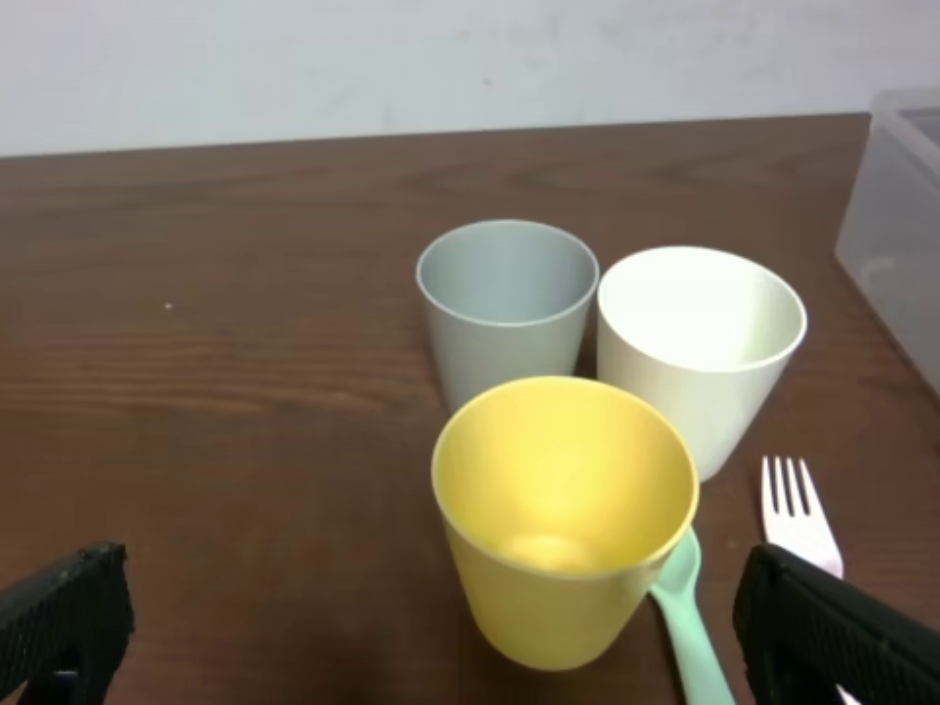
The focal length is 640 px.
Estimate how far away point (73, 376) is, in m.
0.358
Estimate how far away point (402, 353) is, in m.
0.357
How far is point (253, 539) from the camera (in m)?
0.271
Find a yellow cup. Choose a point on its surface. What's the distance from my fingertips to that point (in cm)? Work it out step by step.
Where the fingertips would meet: at (416, 578), depth ≈ 9.5 cm
Yellow cup: at (564, 514), depth ≈ 24.9 cm
Ahead = object depth - fingertip depth = 24.9 - 9.5 = 15.4 cm
Right of the fingertips ≈ 5.6 cm
Down from the fingertips ≈ 2.9 cm
Distance = √(ahead² + right² + down²) = √(15.4² + 5.6² + 2.9²) = 16.6 cm
